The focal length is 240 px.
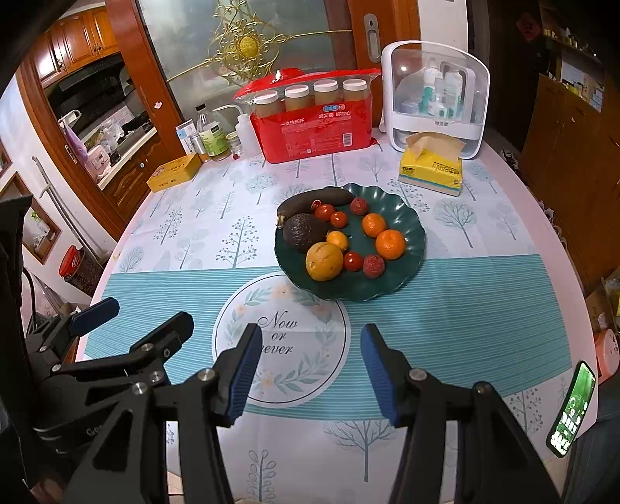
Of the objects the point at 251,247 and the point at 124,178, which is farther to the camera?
the point at 124,178

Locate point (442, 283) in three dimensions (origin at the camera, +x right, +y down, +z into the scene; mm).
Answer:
(196, 26, 316)

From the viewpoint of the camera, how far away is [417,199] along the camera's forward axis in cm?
42.0

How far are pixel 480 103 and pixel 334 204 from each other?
1.456 ft

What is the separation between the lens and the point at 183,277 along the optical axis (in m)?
0.409

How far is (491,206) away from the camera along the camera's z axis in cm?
38.3

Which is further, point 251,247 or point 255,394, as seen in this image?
point 251,247

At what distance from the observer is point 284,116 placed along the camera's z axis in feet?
1.466

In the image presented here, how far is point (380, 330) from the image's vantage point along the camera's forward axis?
0.298m

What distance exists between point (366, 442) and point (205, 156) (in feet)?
2.731

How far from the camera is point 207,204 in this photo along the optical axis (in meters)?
0.527

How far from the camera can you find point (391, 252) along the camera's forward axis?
32.8 centimetres

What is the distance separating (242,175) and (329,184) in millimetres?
246

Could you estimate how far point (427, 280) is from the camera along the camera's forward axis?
1.063ft

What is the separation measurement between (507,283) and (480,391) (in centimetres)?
34.7

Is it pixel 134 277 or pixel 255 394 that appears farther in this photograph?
pixel 134 277

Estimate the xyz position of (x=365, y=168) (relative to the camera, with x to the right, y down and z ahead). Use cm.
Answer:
(12.4, -22.5, 50.2)
